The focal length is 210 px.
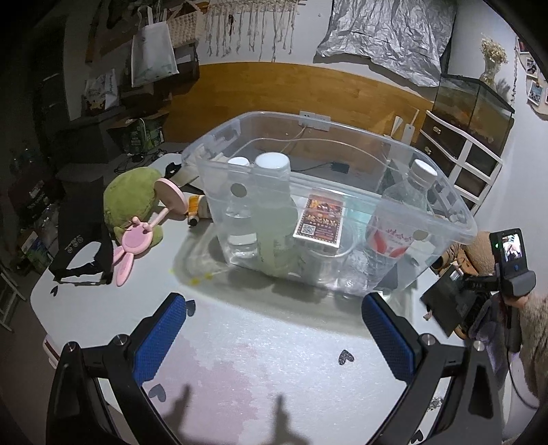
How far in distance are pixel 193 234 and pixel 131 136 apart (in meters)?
1.242

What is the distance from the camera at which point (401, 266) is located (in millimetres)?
245

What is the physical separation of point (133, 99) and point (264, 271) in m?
1.544

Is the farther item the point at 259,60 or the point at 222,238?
the point at 259,60

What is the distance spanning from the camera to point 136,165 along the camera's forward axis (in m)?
1.052

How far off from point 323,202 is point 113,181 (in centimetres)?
45.0

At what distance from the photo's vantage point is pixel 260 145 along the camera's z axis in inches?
16.36

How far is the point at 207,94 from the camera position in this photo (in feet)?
3.354

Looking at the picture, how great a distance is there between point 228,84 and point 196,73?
0.219 metres

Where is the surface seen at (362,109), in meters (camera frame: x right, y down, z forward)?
(0.466, -0.648, 0.871)

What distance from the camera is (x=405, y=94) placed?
2.388 ft

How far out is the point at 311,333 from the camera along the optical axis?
0.947 ft

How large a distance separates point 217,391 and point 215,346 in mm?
68

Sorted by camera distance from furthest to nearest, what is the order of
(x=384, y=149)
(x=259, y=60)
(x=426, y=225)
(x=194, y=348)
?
(x=259, y=60), (x=384, y=149), (x=194, y=348), (x=426, y=225)

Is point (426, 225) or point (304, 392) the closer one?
point (426, 225)

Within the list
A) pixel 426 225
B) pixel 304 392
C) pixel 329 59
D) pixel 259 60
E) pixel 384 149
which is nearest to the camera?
pixel 426 225

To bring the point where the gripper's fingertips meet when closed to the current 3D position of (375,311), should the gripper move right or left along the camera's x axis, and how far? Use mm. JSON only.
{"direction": "right", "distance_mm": 52}

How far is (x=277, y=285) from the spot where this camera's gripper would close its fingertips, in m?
0.222

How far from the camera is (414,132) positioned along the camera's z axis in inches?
27.48

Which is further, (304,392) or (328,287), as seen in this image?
(328,287)

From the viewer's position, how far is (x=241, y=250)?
328 millimetres

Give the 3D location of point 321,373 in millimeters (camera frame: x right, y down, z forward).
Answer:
(68, 196, 243)

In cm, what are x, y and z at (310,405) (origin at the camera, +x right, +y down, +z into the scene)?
(5.1, 22.8, 21.0)

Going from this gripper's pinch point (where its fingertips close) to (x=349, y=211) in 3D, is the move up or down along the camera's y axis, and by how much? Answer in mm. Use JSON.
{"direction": "up", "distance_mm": 58}

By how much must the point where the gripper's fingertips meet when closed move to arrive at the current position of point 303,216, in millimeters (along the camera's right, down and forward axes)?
(36, -55, 111)

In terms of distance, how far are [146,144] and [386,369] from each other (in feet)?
5.231

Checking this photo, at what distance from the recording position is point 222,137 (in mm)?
295
